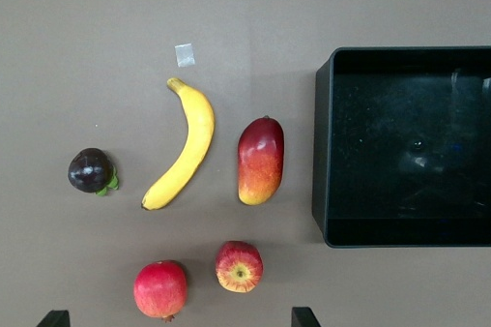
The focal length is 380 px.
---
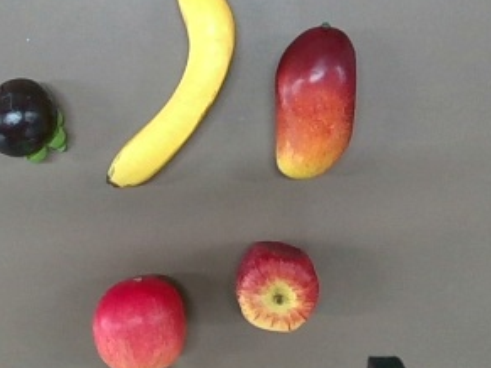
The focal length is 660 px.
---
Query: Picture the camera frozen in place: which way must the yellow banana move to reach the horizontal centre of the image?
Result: right
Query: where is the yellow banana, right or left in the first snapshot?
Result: left
